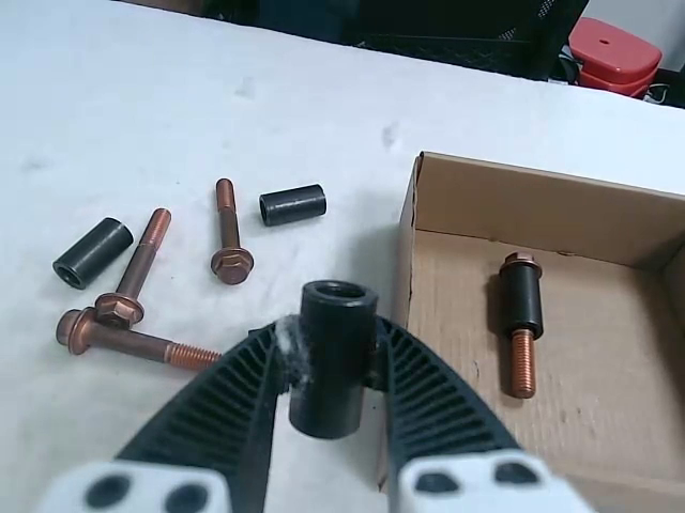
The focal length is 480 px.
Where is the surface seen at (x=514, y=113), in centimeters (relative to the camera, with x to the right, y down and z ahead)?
(13.2, -11.7, 39.3)

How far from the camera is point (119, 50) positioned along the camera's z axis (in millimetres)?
397

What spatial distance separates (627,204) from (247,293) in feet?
0.651

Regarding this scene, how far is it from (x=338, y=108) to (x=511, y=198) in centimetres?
17.0

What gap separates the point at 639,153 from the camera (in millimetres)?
376

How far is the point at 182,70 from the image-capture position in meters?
0.386

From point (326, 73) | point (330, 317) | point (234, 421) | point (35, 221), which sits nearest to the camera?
point (234, 421)

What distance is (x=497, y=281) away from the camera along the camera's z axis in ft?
0.865

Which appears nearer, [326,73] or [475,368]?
[475,368]

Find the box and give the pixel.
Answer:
[482,204]

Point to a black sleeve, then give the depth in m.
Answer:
[334, 346], 0.119 m

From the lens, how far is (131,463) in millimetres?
79

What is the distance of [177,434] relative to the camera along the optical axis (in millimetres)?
88

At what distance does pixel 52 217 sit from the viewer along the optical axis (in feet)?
0.859

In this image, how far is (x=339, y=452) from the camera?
19.3 cm

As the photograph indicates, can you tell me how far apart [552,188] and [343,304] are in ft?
0.568

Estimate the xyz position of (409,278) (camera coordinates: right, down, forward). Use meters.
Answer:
(0.024, 0.009, 0.200)

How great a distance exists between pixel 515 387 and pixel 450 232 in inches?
3.84

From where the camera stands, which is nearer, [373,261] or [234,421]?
[234,421]
